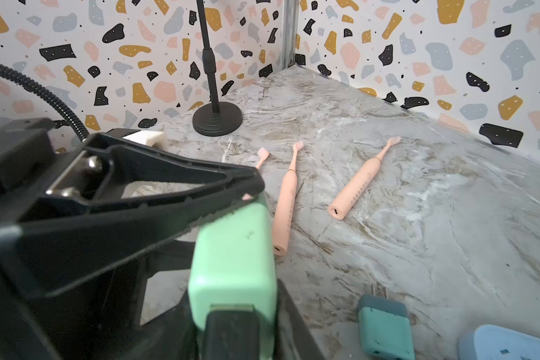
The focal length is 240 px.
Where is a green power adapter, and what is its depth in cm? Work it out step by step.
Pixel: (385, 332)
Opposite edges: (359, 330), (409, 322)
Size in the image = √((409 - 359)² + (330 - 322)²) = 51 px
Physical size ≈ 4.7 cm
Depth = focal length × physical size / size in the image = 240 × 4.7 / 51 = 22.1 cm
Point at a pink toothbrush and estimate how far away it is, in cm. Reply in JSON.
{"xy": [340, 206], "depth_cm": 33.0}
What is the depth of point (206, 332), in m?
0.062
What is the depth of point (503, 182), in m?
0.365
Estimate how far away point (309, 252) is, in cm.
31.0
